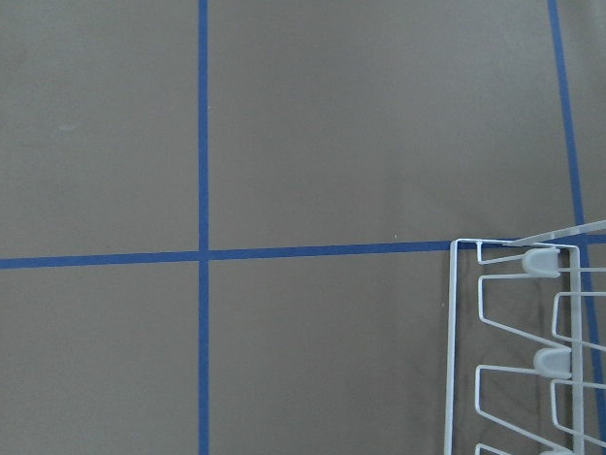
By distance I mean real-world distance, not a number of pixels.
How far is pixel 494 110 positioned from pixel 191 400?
17.57 inches

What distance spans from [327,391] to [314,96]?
12.31 inches

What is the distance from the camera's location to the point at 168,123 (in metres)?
0.49

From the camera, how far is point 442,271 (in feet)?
1.55

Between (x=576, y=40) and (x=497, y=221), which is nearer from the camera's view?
(x=497, y=221)

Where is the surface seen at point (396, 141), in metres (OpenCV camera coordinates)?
(0.102, -0.094, 0.493)

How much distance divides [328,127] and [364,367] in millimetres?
256

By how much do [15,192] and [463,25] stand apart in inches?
20.64

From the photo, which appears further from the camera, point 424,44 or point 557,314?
point 424,44

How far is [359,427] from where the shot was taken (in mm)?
447

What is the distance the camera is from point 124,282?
1.512ft

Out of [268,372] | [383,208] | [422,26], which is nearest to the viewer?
[268,372]

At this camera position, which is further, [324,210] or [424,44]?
[424,44]

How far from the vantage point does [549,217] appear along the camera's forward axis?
486mm

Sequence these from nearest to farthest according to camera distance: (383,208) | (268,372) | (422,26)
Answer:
1. (268,372)
2. (383,208)
3. (422,26)

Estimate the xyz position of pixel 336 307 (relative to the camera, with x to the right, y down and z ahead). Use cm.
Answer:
(3.5, 8.2, 46.4)

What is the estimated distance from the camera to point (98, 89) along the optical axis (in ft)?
1.61

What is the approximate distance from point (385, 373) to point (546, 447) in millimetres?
177

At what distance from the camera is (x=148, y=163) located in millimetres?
480

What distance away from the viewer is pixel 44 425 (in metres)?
0.44

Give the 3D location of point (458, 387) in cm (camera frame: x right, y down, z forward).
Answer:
(15.8, 16.3, 45.5)

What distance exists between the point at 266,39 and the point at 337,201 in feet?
0.66

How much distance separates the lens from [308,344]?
45.7 cm
